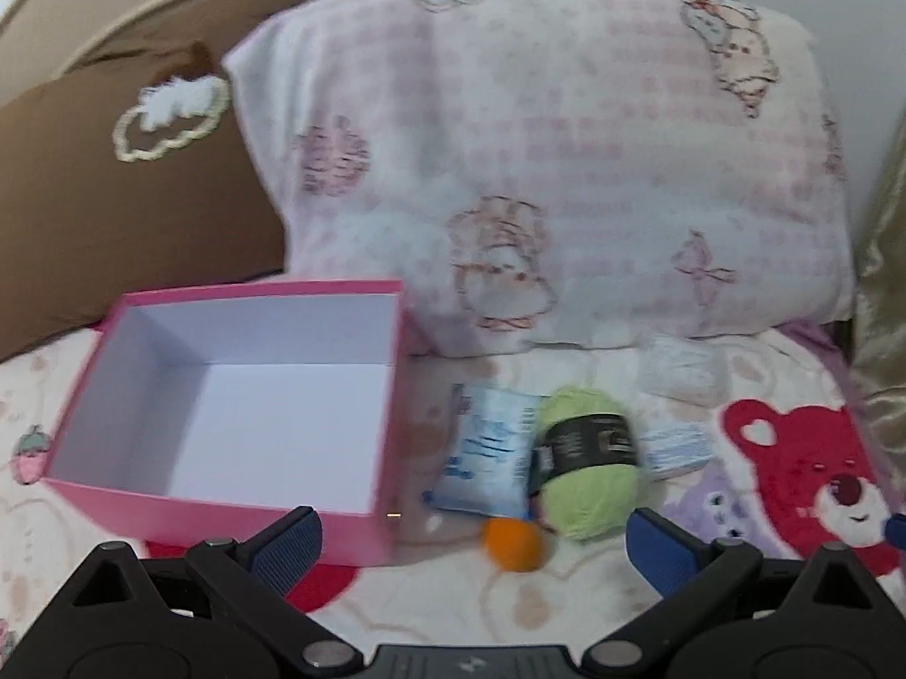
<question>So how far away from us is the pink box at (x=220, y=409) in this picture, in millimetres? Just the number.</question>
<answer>440</answer>
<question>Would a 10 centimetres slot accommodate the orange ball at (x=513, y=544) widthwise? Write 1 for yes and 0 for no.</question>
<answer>1</answer>
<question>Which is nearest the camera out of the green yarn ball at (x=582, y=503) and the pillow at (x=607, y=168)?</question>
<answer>green yarn ball</answer>
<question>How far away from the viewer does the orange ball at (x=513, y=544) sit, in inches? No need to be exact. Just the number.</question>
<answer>14</answer>
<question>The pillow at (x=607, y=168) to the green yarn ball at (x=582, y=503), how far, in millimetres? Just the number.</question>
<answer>305</answer>
